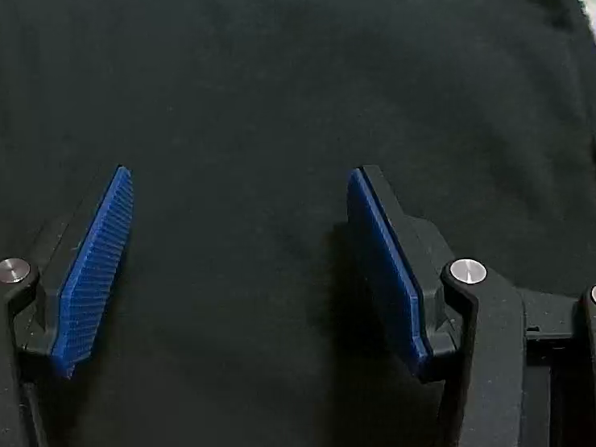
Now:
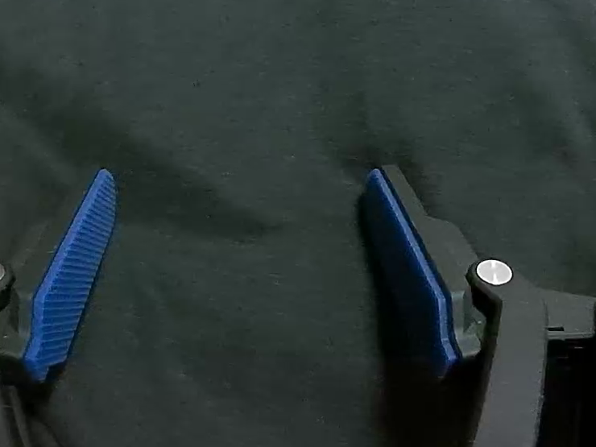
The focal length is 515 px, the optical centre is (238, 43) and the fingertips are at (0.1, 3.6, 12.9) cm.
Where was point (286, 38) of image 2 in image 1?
[272, 87]
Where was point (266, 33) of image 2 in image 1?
[255, 84]
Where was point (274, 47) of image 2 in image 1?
[261, 97]
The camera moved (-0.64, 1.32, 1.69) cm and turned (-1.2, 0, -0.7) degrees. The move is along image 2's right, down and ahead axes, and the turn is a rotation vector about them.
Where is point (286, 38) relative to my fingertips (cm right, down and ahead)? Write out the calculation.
Match in image 1: (272, 87)
Lens distortion: small
Without the rotation = (272, 87) rotated by (1.2, 0, 0.7) degrees = (271, 77)
Shift in y = 77 - 38 = 39 px
Pixels from centre = 77 - 43 = 34 px
Depth = (focal length * move down - pixels from centre * move ahead) / shift = (515 * 1.32 - 34 * 1.69) / 39 = (679.8 - 57.46) / 39 = 622.34 / 39 = 16.0 cm
Right of the camera = (x - centre x) * depth / focal length = (286 - 238) * 16.0 / 515 = 1.5 cm
Down from the camera = (y - centre y) * depth / focal length = (38 - 43) * 16.0 / 515 = -0.2 cm
Offset = (right, down, depth) - fingertips = (1.5, -0.2, 16.0) - (0.1, 3.6, 12.9) = (1.4, -3.8, 3.1) cm
Would closing now pinch that exact spot? no
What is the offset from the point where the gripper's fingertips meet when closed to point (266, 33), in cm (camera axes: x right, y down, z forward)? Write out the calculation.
Match in image 1: (255, 84)
Lens distortion: small
Without the rotation = (255, 84) rotated by (1.2, 0, 0.7) degrees = (255, 73)
Shift in y = 73 - 33 = 40 px
Pixels from centre = 73 - 43 = 30 px
Depth = (focal length * move down - pixels from centre * move ahead) / shift = (515 * 1.32 - 30 * 1.69) / 40 = (679.8 - 50.7) / 40 = 629.1 / 40 = 15.7 cm
Right of the camera = (x - centre x) * depth / focal length = (266 - 238) * 15.7 / 515 = 0.9 cm
Down from the camera = (y - centre y) * depth / focal length = (33 - 43) * 15.7 / 515 = -0.3 cm
Offset = (right, down, depth) - fingertips = (0.9, -0.3, 15.7) - (0.1, 3.6, 12.9) = (0.8, -3.9, 2.8) cm
Would closing now pinch that exact spot? no
